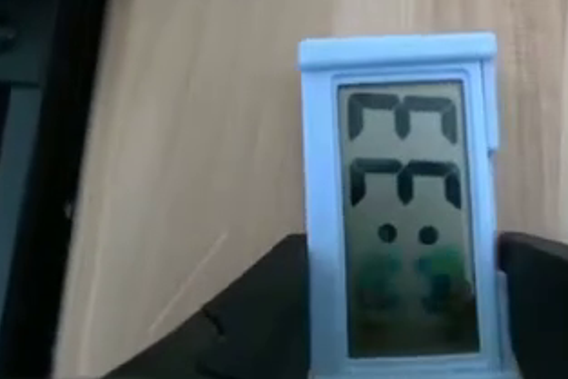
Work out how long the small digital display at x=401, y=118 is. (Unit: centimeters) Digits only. 4.7
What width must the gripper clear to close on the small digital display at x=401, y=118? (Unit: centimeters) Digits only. 2.2
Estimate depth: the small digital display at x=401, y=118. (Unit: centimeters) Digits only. 10.4
